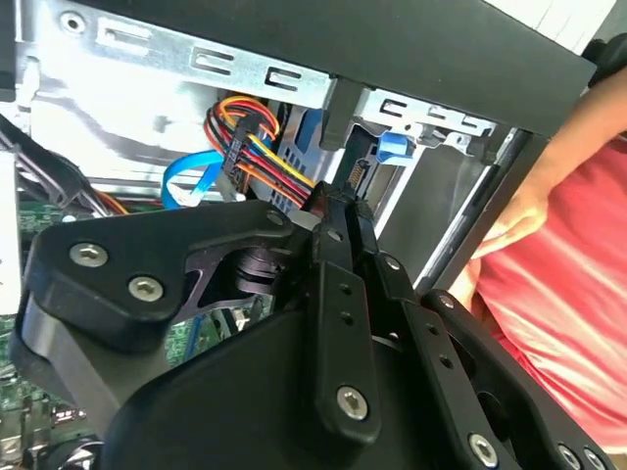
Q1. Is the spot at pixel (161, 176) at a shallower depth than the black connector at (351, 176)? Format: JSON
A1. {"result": false}

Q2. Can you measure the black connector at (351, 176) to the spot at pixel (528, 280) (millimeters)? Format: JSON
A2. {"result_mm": 619}

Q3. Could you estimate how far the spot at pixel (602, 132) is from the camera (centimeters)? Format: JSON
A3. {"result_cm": 51.2}

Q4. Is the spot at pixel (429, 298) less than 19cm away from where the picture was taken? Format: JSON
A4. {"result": true}

